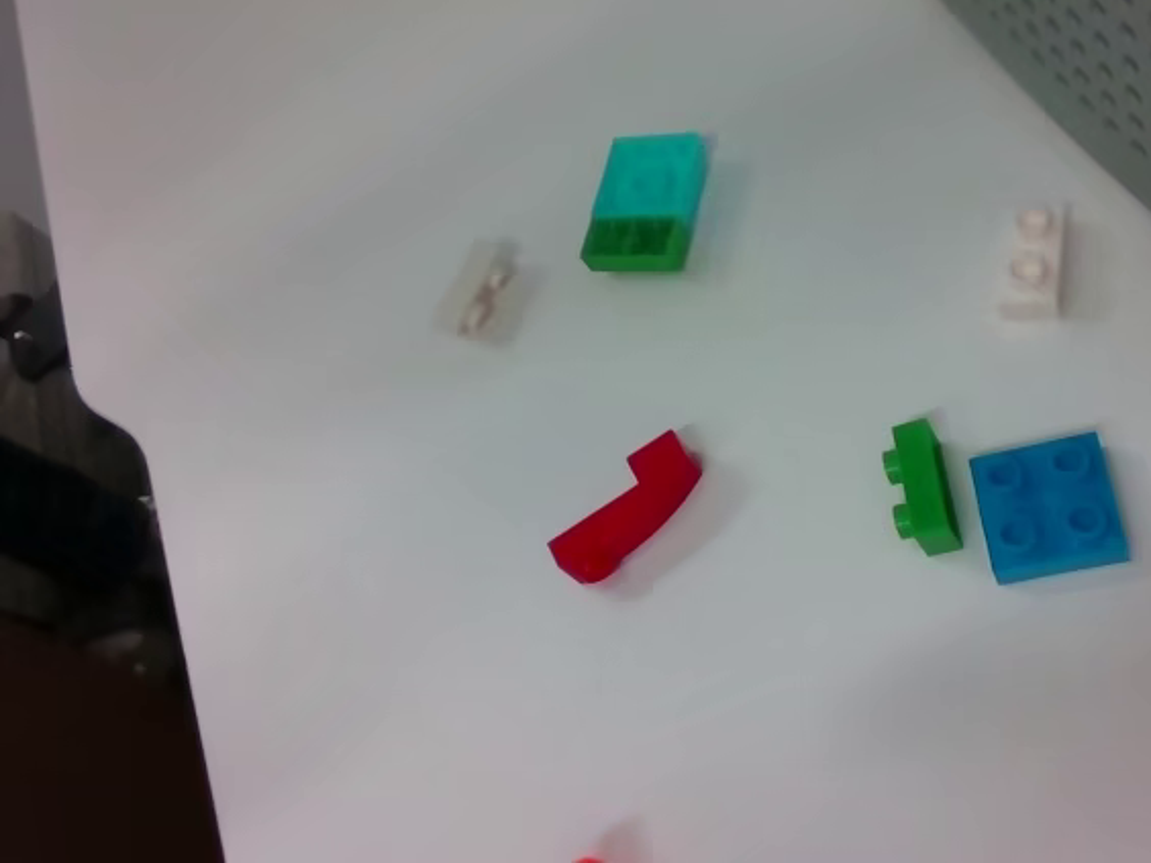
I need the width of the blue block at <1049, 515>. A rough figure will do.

31 millimeters.

